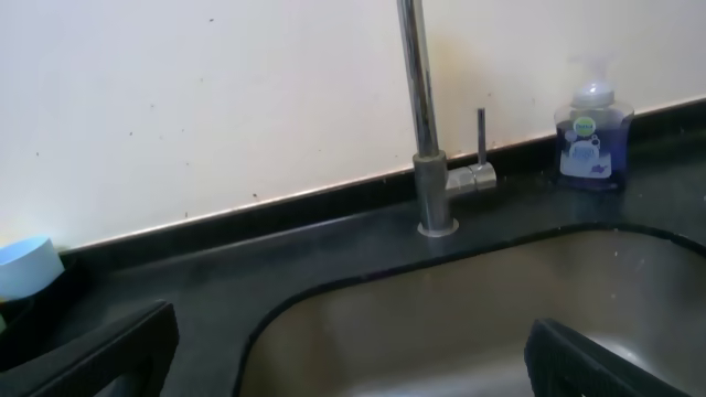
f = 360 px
From the camera's spot, on which side of the faucet should I tell someone to look for the soap bottle @ [594, 119], left or right? -> Right
Suppose the faucet leans over sideways onto the soap bottle @ [594, 119]. Which side of the faucet should be propped, right or left, camera's view? -> Right
